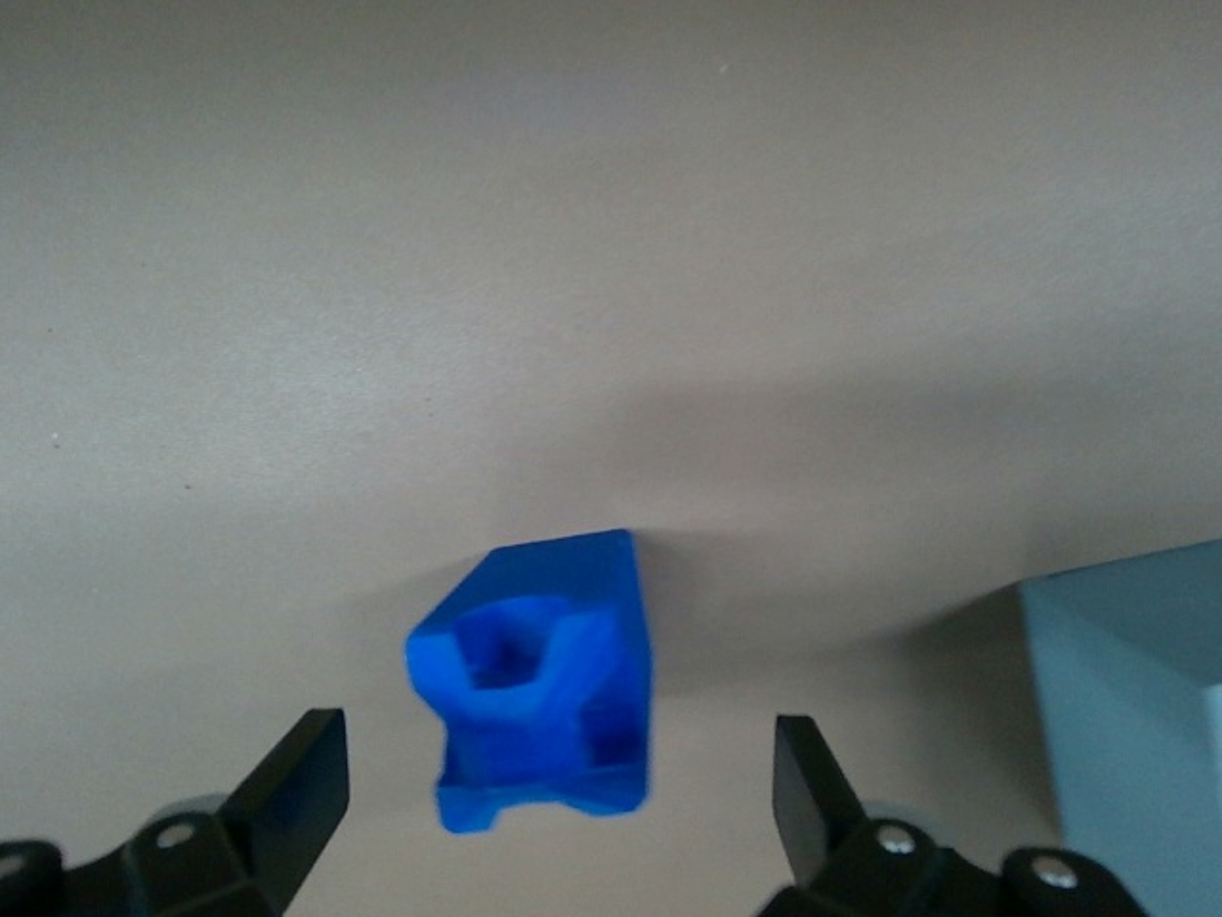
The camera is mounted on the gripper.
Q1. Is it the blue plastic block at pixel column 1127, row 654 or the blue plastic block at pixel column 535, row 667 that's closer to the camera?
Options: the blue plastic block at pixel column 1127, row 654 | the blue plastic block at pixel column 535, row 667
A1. the blue plastic block at pixel column 535, row 667

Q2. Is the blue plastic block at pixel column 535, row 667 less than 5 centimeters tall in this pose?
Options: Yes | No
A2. No

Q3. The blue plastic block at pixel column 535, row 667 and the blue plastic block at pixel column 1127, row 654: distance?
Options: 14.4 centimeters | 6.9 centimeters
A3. 14.4 centimeters

